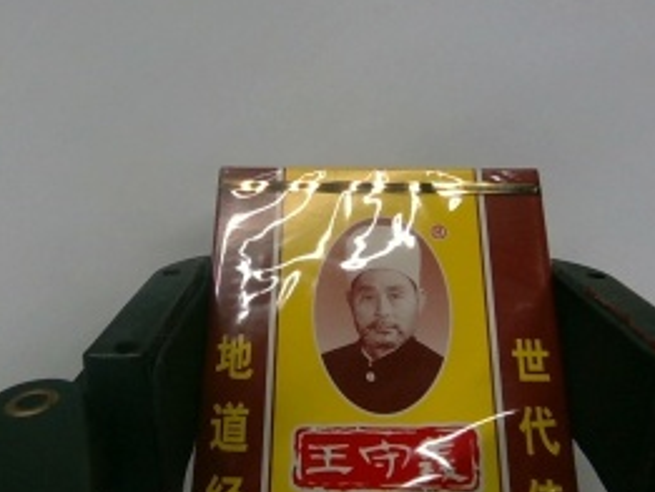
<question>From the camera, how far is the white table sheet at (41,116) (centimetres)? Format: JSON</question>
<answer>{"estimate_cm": 14.5}</answer>
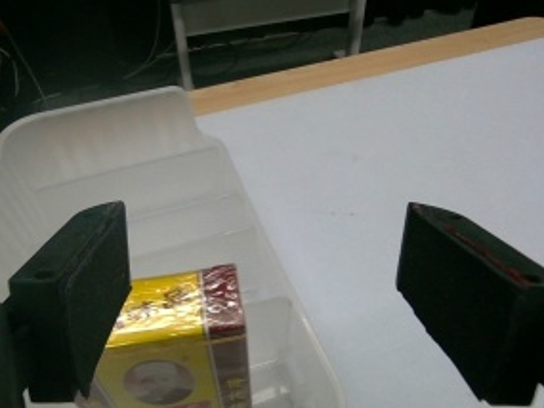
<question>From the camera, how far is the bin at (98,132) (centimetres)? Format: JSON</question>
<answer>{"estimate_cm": 27.8}</answer>
